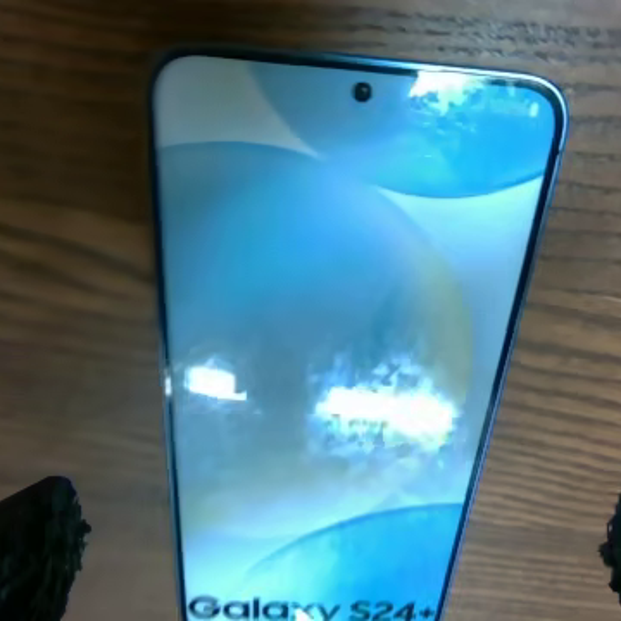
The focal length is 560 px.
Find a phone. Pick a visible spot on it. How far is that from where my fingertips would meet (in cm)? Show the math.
Where the fingertips would meet: pixel (350, 509), depth ≈ 9.5 cm
Phone: pixel (352, 171), depth ≈ 10.3 cm
Forward = object depth - fingertip depth = 10.3 - 9.5 = 0.8 cm
Right of the fingertips ≈ 0.0 cm
Down from the fingertips ≈ -5.9 cm
Total distance = √(forward² + right² + down²) = √(0.8² + 0.0² + (-5.9)²) = 6.0 cm
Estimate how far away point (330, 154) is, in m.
0.10
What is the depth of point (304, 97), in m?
0.10
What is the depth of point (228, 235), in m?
0.11
